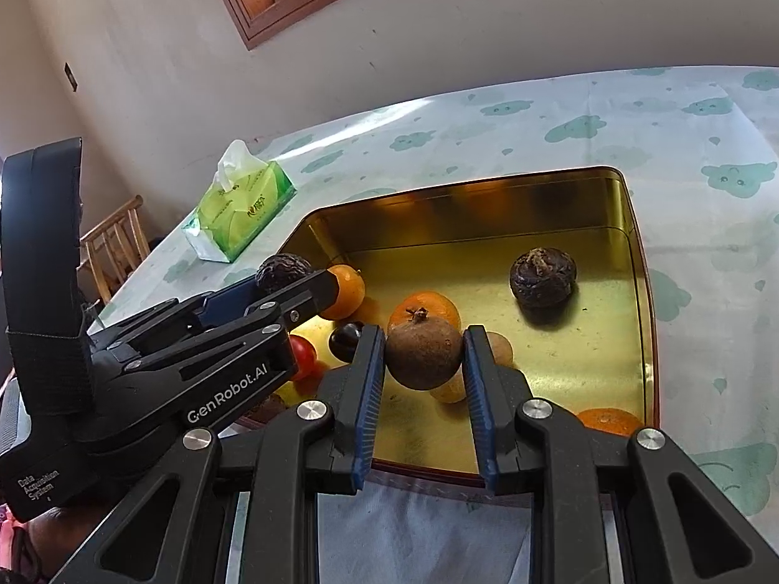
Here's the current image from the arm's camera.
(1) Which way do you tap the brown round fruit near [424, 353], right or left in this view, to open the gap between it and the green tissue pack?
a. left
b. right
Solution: b
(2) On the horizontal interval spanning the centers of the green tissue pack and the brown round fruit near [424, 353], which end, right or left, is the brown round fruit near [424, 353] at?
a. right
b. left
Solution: a
